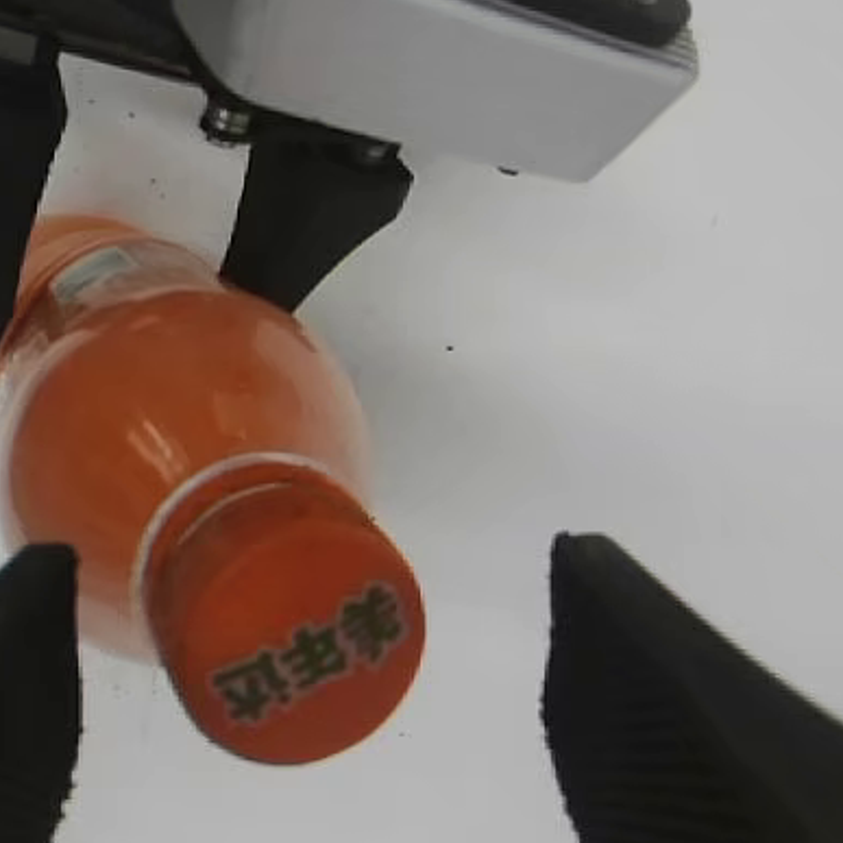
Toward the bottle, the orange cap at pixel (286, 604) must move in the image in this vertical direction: up.
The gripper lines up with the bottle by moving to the left.
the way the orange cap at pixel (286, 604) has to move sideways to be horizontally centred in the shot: right.
